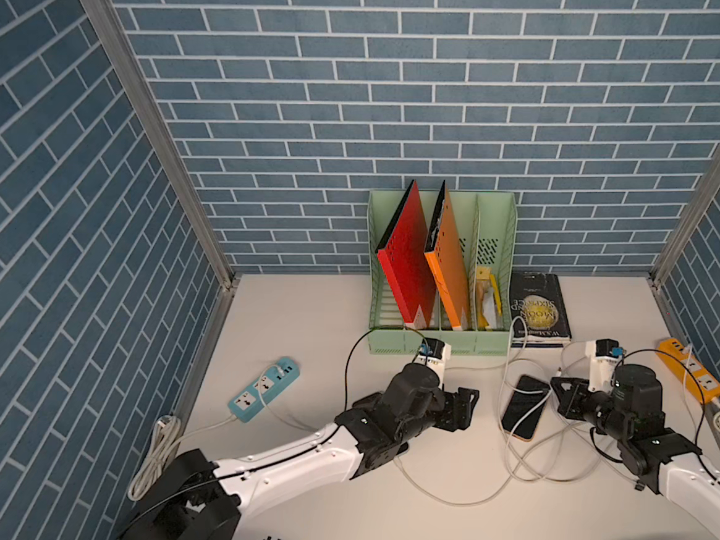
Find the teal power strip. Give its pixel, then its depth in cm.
(246, 403), 95.5 cm
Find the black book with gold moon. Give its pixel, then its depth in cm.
(536, 298), 115.2 cm
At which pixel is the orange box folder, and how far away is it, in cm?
(444, 252), 91.1 cm
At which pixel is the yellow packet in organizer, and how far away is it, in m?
(488, 301), 1.119 m
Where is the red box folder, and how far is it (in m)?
(405, 257), 0.860 m
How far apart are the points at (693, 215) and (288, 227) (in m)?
1.004
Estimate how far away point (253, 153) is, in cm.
99.6
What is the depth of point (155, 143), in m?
0.950
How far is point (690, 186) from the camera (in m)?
1.072
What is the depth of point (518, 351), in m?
1.071
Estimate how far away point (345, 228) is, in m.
1.153
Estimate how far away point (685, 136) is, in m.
0.971
